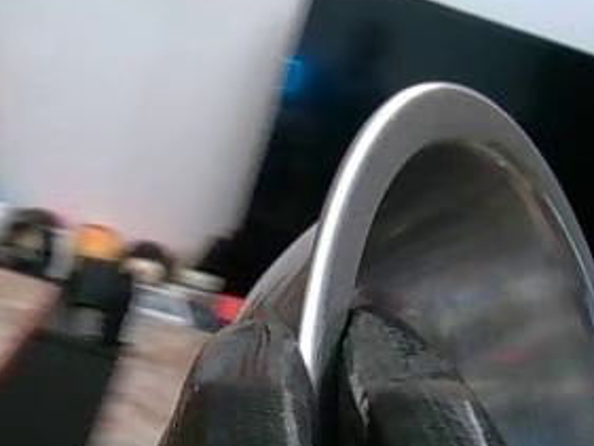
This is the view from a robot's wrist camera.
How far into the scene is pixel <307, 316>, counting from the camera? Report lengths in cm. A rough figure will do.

Roughly 9 cm.

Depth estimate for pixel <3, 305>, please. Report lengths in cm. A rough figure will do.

Roughly 84 cm.

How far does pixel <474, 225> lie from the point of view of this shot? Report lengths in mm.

Roughly 184 mm.

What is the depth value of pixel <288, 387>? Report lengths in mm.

Roughly 73 mm.

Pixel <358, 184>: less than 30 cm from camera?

Yep.

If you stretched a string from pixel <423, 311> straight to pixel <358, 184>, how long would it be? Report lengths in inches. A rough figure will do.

Roughly 3 in.

